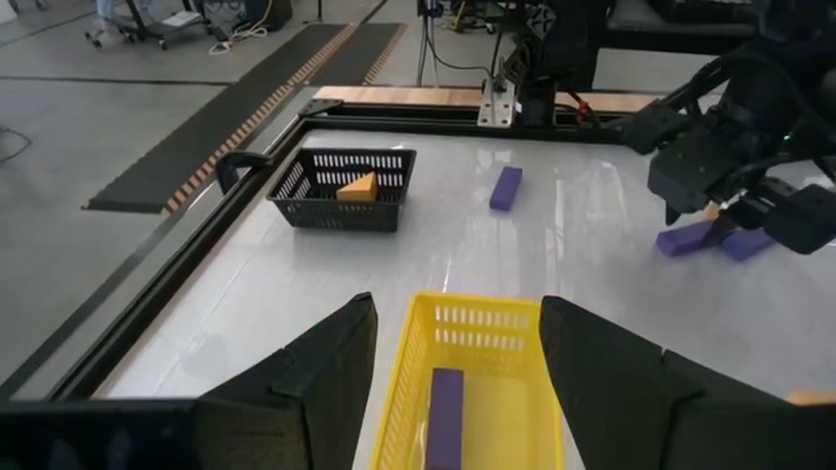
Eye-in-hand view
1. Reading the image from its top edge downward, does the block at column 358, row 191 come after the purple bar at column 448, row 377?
no
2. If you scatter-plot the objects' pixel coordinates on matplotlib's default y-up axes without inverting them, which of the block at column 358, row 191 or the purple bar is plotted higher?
the purple bar
